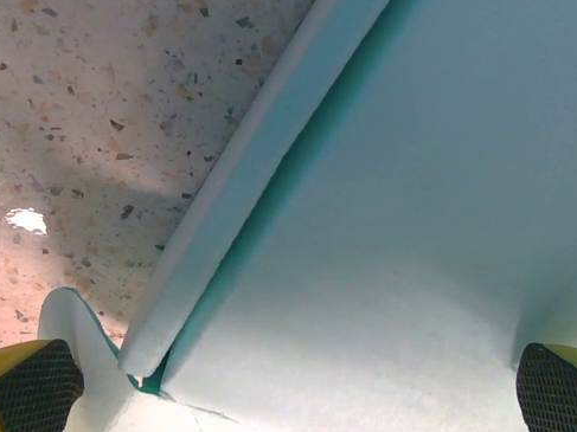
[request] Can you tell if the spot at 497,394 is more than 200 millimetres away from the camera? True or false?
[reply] false
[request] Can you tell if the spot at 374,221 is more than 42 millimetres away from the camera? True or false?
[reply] true
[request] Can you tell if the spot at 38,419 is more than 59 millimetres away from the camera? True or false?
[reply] true
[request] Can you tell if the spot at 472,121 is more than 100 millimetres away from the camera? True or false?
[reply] false
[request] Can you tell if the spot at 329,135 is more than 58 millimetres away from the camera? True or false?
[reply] true
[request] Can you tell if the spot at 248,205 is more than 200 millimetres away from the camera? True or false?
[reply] false
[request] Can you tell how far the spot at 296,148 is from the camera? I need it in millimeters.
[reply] 81
